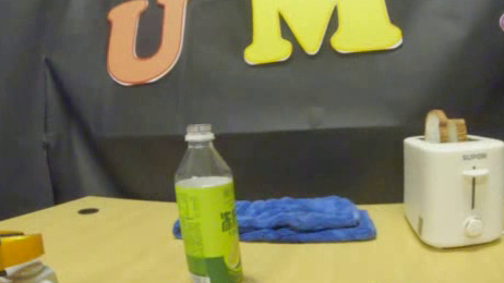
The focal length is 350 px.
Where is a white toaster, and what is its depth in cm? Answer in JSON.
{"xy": [452, 171], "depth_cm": 40.7}
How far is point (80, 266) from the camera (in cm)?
43.0
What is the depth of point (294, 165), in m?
0.750
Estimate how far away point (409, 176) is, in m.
0.554
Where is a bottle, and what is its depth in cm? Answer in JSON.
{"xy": [205, 195], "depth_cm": 32.8}
